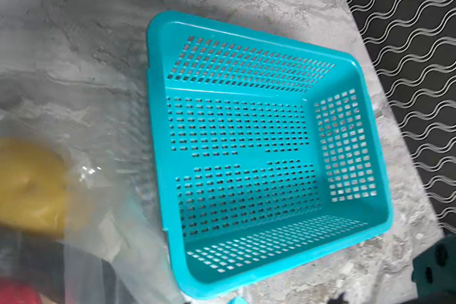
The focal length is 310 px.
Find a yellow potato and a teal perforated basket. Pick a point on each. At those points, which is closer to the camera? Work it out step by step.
Yellow potato: at (9, 177), depth ~ 24.2 cm
Teal perforated basket: at (274, 183), depth ~ 48.5 cm
Comparison: 24.2 < 48.5
Closer to the camera: yellow potato
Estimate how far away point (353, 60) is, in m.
0.500
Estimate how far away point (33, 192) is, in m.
0.248
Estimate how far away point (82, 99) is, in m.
0.346
